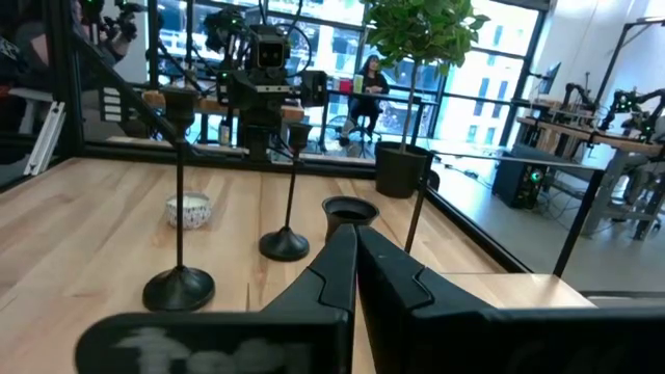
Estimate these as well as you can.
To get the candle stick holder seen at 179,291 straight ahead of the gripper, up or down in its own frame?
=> down
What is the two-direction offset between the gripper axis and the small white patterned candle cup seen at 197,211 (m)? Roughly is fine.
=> 0.19 m to the left, 0.14 m down
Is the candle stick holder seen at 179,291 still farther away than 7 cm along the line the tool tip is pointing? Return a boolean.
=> true
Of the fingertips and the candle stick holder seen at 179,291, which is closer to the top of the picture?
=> the fingertips
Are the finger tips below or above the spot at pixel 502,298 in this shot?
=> above
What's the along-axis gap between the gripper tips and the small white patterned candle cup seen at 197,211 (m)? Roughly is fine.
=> approx. 0.33 m
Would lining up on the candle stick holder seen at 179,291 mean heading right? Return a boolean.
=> false
